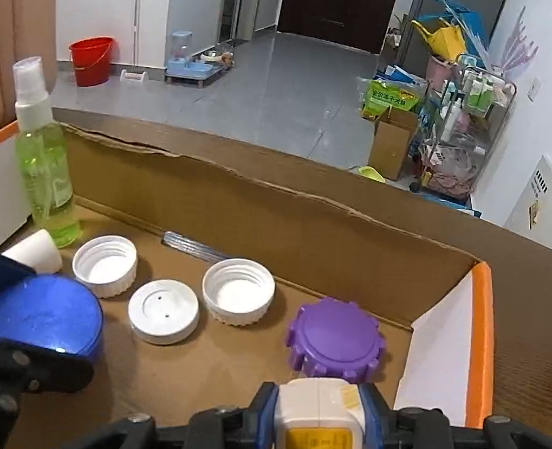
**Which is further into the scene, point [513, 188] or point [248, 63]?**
point [248, 63]

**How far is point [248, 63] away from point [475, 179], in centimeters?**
214

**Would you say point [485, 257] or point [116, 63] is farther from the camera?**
point [116, 63]

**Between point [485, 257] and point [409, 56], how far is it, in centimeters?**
259

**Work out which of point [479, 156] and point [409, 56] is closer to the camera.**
point [479, 156]

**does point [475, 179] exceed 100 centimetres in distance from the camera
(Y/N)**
Y

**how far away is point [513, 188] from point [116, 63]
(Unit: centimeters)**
265

